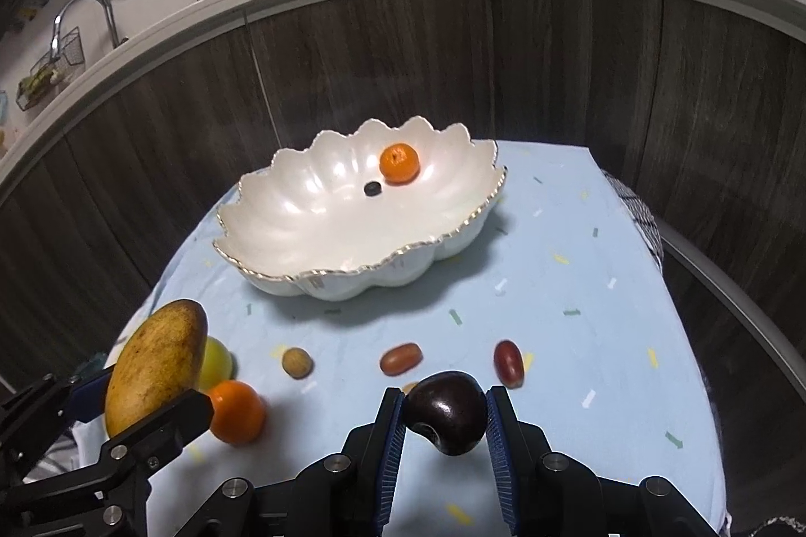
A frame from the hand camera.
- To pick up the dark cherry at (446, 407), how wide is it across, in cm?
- 2.8 centimeters.
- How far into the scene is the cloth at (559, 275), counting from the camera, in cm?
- 28.3 centimeters.
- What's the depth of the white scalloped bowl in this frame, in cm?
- 35.5 centimeters.
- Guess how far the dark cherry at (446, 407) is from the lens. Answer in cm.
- 10.6 centimeters.
